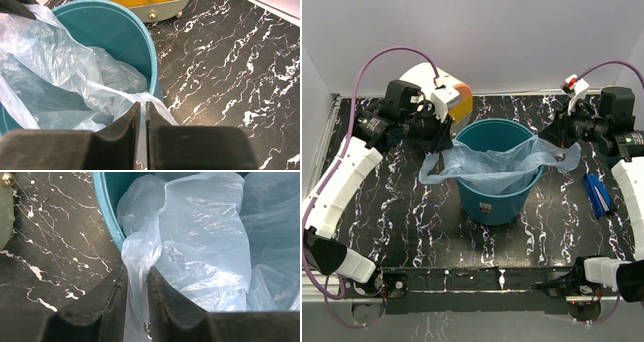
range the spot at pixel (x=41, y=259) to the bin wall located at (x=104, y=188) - 30.0 centimeters.
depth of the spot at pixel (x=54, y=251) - 40.8 centimeters.
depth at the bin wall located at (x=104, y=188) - 15.3 centimeters.
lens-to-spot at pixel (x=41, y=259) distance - 40.5 centimeters.
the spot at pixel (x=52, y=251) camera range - 40.8 centimeters.
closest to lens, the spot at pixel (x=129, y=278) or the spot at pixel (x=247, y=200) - The spot at pixel (x=129, y=278).
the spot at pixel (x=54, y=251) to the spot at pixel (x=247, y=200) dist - 31.3 centimeters.
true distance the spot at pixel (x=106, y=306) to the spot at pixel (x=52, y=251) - 36.1 centimeters.
